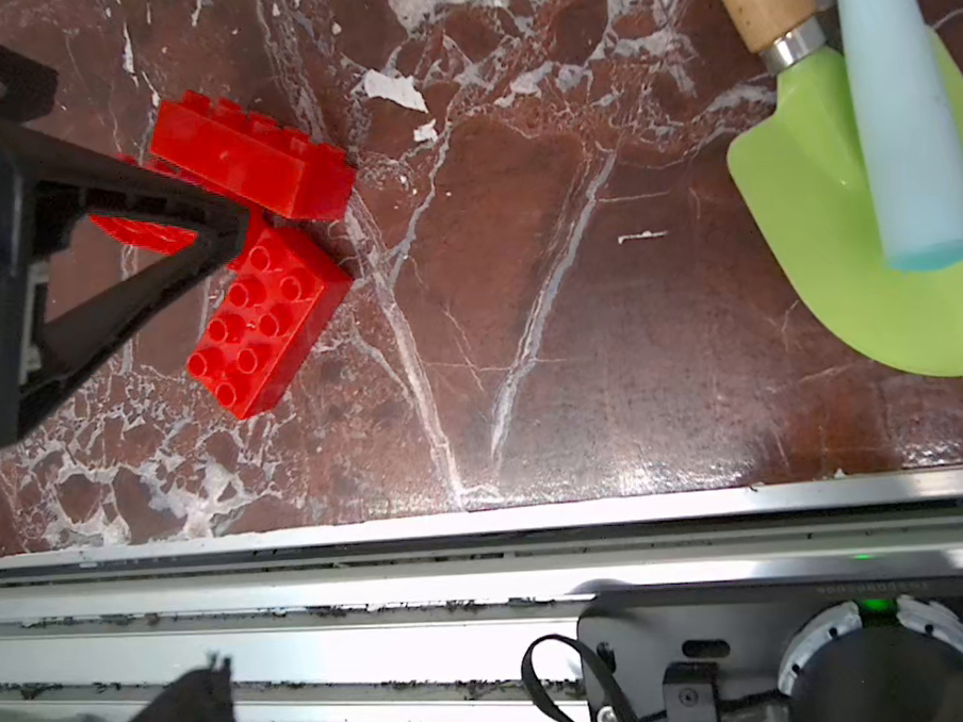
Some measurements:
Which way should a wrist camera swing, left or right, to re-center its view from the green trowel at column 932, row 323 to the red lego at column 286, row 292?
left

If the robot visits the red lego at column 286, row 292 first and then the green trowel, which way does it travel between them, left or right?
right

